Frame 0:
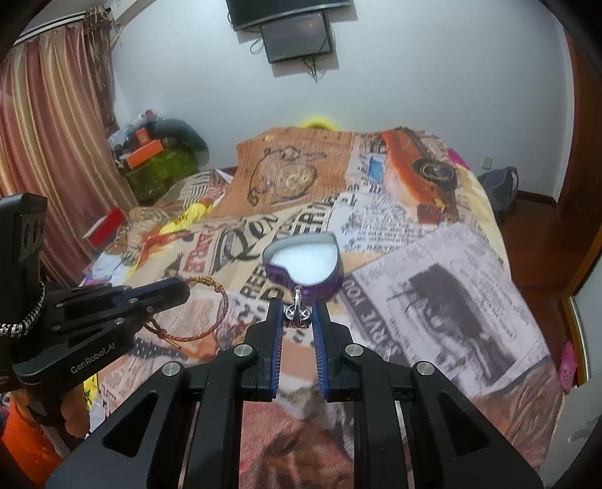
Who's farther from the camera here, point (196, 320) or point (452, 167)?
point (452, 167)
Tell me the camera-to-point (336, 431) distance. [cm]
around 13.0 cm
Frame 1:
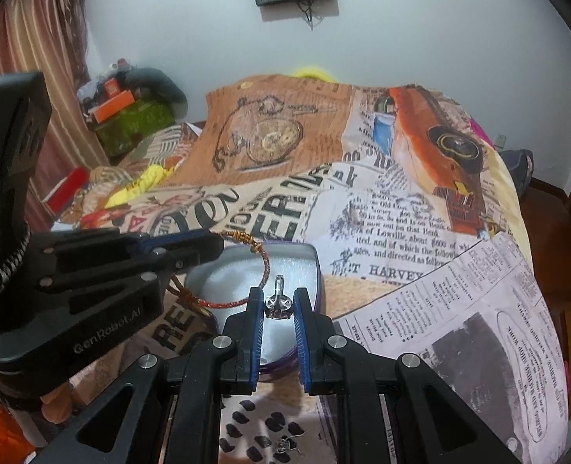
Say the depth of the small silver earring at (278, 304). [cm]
around 11.8 cm
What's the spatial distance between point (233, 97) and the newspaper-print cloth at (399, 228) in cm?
around 53.5 cm
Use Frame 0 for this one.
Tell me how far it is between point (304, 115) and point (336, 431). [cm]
around 157.5 cm
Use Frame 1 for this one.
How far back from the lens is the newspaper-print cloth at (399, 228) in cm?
around 21.4 cm
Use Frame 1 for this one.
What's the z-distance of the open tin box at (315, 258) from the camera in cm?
around 17.3 cm
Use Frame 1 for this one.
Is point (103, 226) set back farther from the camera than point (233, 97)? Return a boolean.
false
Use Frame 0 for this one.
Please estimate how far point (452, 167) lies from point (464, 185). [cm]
around 6.9 cm
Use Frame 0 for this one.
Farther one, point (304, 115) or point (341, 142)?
point (304, 115)
